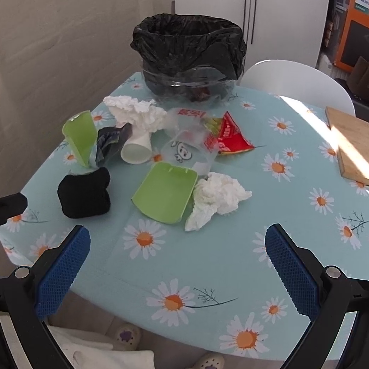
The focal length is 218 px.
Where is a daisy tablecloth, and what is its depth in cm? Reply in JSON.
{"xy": [210, 267], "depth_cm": 26.0}
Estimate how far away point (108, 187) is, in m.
0.352
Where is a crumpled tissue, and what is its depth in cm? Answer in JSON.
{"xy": [216, 199], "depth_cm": 29.4}
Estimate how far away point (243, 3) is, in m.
1.023
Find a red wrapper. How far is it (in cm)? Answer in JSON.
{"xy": [230, 135], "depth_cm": 41.0}
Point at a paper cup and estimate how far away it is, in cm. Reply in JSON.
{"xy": [136, 148], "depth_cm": 35.3}
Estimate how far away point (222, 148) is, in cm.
38.1
